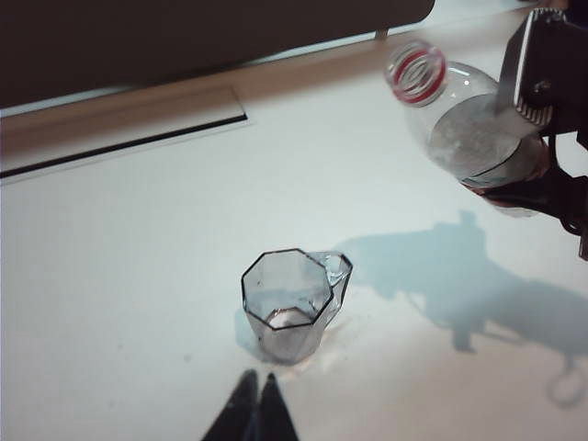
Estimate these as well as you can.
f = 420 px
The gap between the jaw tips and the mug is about 35 cm.
